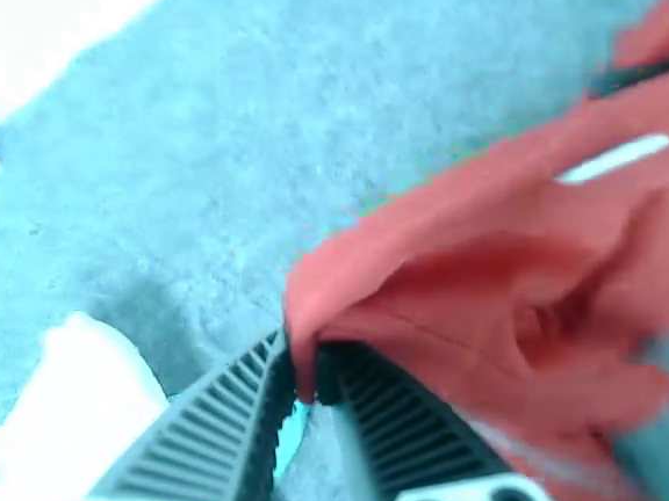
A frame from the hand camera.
Find the depth of pixel x=63, y=429.
[A] 20 inches
[B] 12 inches
[C] 33 inches
B
Tell me if pixel x=108, y=72 is nearer to the camera than 22 inches.
[A] Yes
[B] No
A
Is pixel x=294, y=193 further back in the scene than pixel x=331, y=429?
[A] Yes
[B] No
A
Give me the range from the camera to pixel x=119, y=248.
[A] 8 inches
[B] 4 inches
[C] 15 inches
C
Give me the range from the camera to pixel x=213, y=289.
[A] 14 inches
[B] 8 inches
A
